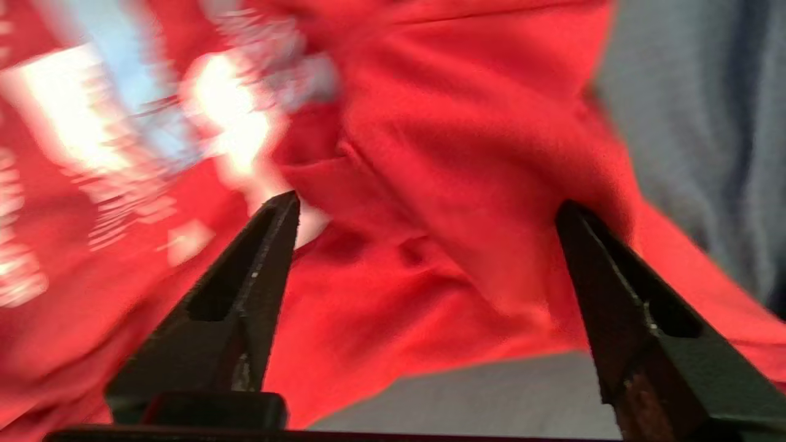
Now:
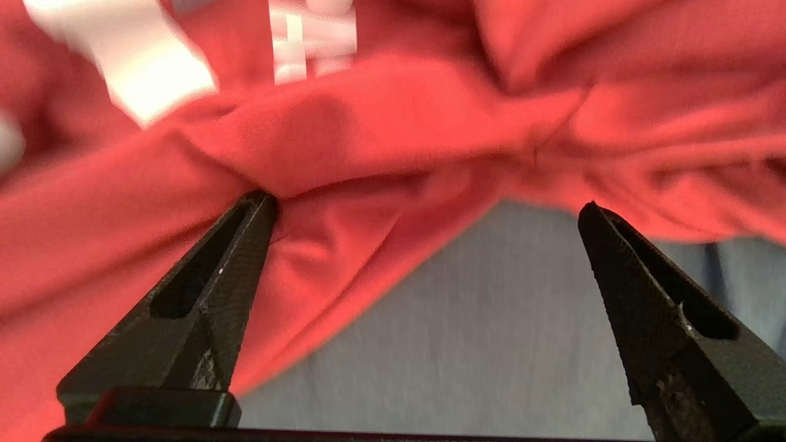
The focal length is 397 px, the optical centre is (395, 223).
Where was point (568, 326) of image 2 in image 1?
[552, 404]
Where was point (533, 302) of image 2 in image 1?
[528, 381]
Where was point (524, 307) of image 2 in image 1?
[521, 383]
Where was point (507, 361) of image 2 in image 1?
[498, 417]
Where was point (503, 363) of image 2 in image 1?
[494, 417]
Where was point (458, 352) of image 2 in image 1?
[463, 402]
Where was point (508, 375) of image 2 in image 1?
[496, 427]
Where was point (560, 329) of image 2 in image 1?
[546, 404]
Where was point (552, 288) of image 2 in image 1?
[546, 374]
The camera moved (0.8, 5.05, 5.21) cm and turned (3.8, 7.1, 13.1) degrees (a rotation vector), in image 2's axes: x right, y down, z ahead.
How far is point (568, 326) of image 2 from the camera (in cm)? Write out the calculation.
In image 1: (552, 404)
Lens distortion: small
With the camera's turn undone = (552, 404) rotated by (-3.8, -7.1, -13.1) degrees = (540, 393)
Shift in y = 393 - 326 = 67 px
Pixels from centre = 393 - 223 = 170 px
Depth = (focal length * move down - pixels from centre * move ahead) / shift = (397 * 5.05 - 170 * 5.21) / 67 = (2004.85 - 885.7) / 67 = 1119.15 / 67 = 16.7 cm
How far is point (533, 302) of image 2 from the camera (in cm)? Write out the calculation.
In image 1: (528, 381)
Lens distortion: small
With the camera's turn undone = (528, 381) rotated by (-3.8, -7.1, -13.1) degrees = (513, 377)
Shift in y = 377 - 302 = 75 px
Pixels from centre = 377 - 223 = 154 px
Depth = (focal length * move down - pixels from centre * move ahead) / shift = (397 * 5.05 - 154 * 5.21) / 75 = (2004.85 - 802.34) / 75 = 1202.51 / 75 = 16.0 cm
